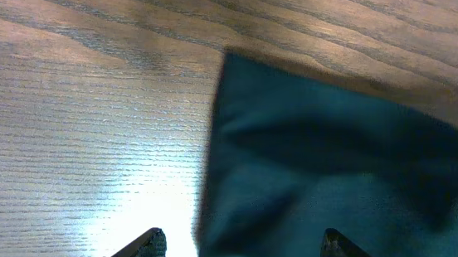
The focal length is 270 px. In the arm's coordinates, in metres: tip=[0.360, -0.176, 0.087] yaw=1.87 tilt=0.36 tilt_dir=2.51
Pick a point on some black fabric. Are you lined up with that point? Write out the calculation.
Black fabric: pixel (332, 159)
Where the gripper would land: (197, 164)
Offset right in the image ≈ 0.097 m
Offset up in the image ≈ 0.000 m
Image right, in the arm's axes = (cos(yaw), sin(yaw)) = (cos(1.87), sin(1.87)) = (-0.295, 0.956)
Image up, in the arm's axes = (-sin(yaw), cos(yaw)) = (-0.956, -0.295)
Move = offset right × image right + offset up × image up = 0.097 × (-0.295, 0.956) + 0.000 × (-0.956, -0.295) = (-0.029, 0.093) m
Target = tip + move = (0.360, -0.176) + (-0.029, 0.093) = (0.331, -0.083) m
Length of the move = √((-0.029)² + 0.093²) = 0.097 m
Lined up (within 0.02 m)? 0.097 ≥ 0.02, so no
